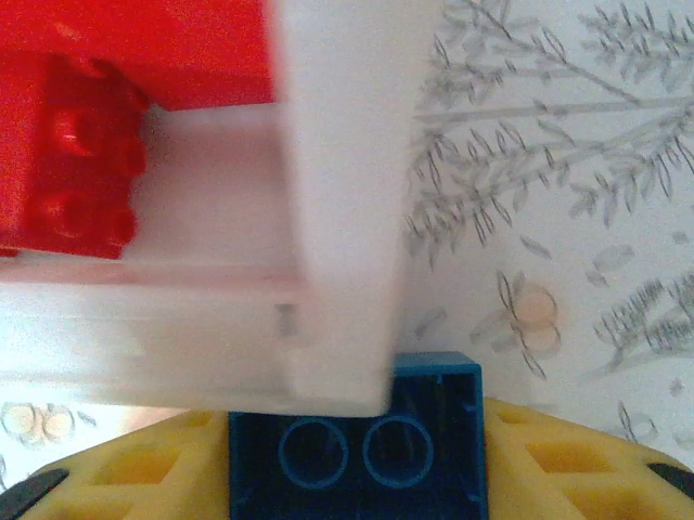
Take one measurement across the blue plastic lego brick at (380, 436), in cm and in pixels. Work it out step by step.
Real size ≈ 4.7 cm
Endpoints: (230, 436), (483, 436)
Size in the image = 483 - 230 = 253 px
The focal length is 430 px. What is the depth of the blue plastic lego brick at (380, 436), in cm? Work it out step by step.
Distance = focal length · real size / size in the image = 430 · 4.7 / 253 = 8.0 cm
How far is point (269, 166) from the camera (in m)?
0.104
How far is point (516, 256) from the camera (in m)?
0.101
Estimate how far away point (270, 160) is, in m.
0.104
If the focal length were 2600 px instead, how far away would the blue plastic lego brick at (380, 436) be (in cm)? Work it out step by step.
Distance = focal length · real size / size in the image = 2600 · 4.7 / 253 = 48.3 cm
